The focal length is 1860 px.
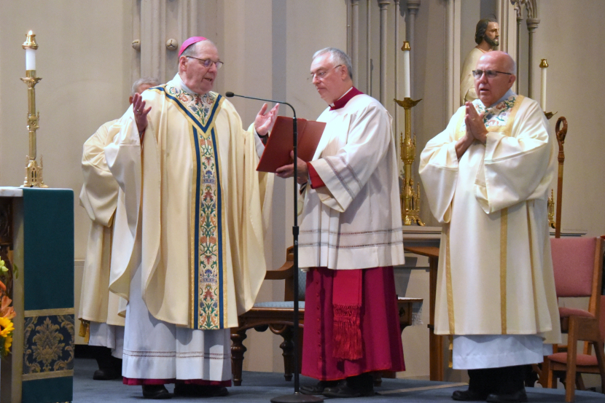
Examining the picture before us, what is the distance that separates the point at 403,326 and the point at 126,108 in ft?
12.5

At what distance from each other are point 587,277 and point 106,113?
499cm

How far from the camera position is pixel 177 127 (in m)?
9.63

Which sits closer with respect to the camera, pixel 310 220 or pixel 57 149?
pixel 310 220

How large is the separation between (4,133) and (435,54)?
391cm

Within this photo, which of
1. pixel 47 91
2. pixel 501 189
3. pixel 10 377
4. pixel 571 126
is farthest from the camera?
pixel 571 126

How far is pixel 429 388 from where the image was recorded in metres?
10.8

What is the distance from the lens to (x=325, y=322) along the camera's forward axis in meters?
9.58

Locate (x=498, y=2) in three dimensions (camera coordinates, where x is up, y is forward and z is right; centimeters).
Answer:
(178, 1658, 176)

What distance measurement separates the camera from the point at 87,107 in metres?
14.4

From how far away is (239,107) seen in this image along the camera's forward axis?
532 inches

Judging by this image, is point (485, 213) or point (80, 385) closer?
point (485, 213)

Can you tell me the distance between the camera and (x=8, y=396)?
23.4ft

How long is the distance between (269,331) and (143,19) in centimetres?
249

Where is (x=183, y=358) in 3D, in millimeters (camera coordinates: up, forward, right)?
(-780, 9233, -593)

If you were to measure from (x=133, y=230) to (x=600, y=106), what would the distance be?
400 inches

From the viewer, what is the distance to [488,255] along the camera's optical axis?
919 centimetres

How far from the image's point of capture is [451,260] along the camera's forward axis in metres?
9.40

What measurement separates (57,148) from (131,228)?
5.09m

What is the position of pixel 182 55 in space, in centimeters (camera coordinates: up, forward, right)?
(77, 974, -63)

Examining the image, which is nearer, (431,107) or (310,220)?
(310,220)

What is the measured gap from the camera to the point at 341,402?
908 cm

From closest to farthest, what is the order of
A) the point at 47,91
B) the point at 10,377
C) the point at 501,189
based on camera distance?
the point at 10,377, the point at 501,189, the point at 47,91
